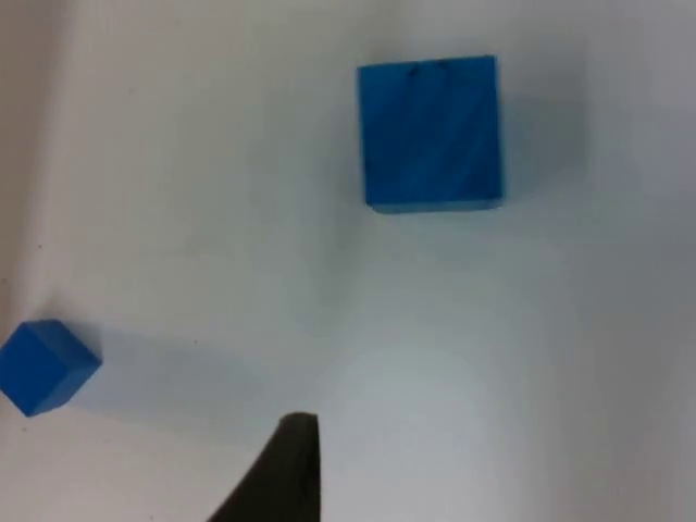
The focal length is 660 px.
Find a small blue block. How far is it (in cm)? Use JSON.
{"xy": [429, 113], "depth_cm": 23.2}
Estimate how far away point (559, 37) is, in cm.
27.4
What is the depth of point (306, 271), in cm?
28.9
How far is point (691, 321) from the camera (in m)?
0.266
